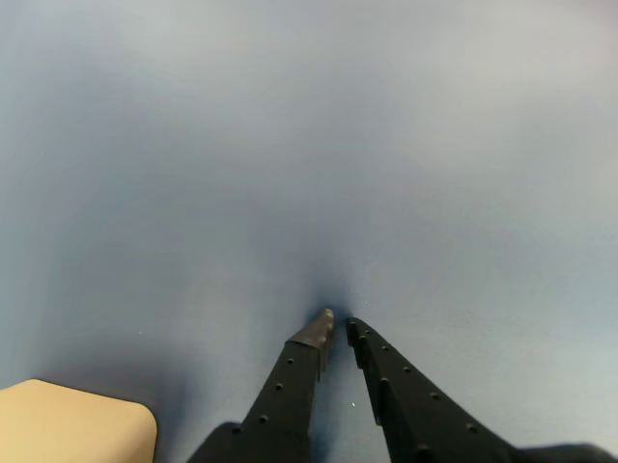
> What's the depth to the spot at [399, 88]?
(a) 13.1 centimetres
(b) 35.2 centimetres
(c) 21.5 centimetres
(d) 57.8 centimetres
a
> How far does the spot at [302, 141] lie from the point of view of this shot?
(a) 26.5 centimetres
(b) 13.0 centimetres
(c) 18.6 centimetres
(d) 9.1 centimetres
b
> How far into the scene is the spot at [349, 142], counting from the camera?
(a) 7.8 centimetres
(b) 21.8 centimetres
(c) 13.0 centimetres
c
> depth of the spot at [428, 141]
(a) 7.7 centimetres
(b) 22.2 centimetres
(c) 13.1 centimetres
c
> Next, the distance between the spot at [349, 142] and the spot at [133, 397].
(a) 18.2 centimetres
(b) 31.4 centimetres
a
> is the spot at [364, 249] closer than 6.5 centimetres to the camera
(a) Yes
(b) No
b
